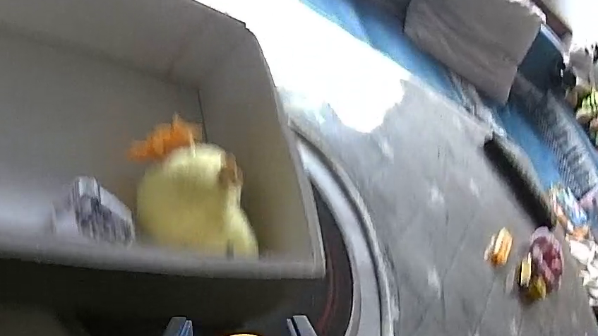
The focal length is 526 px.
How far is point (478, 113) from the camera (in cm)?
176.3
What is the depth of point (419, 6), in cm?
182.9
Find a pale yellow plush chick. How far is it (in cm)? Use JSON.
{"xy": [193, 202], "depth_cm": 25.0}
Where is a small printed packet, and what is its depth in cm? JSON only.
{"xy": [94, 213], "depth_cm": 23.2}
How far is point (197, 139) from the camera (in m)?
0.345
